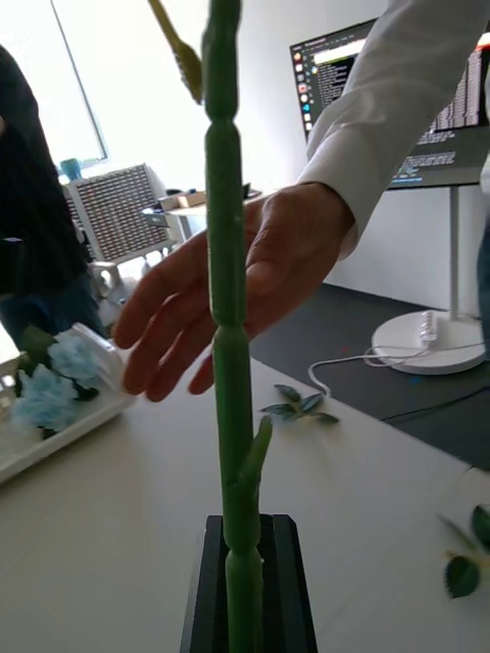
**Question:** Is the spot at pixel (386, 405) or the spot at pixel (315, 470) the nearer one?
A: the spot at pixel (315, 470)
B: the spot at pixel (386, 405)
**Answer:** A

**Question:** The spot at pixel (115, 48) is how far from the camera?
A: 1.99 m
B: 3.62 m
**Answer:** B

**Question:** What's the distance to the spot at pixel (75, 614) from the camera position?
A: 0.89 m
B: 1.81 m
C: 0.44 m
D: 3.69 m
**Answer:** C

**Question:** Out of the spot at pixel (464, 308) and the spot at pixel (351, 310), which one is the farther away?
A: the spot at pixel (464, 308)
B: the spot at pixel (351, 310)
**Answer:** B

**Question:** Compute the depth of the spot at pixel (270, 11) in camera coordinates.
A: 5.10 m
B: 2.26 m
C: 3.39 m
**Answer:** B

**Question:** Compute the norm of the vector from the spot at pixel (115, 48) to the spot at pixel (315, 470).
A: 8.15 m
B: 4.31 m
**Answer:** B

